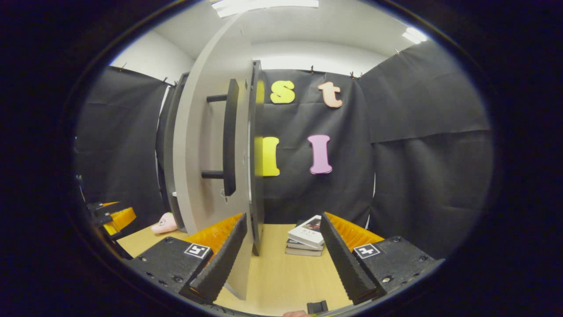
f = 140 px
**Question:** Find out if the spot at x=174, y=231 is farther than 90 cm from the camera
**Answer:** no

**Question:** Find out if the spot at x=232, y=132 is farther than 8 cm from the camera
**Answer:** yes

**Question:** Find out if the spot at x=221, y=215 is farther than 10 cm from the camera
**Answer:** yes

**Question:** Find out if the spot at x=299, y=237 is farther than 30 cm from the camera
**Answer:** yes

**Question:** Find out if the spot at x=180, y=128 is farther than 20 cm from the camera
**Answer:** no

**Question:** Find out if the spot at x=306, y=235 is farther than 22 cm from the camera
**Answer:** yes

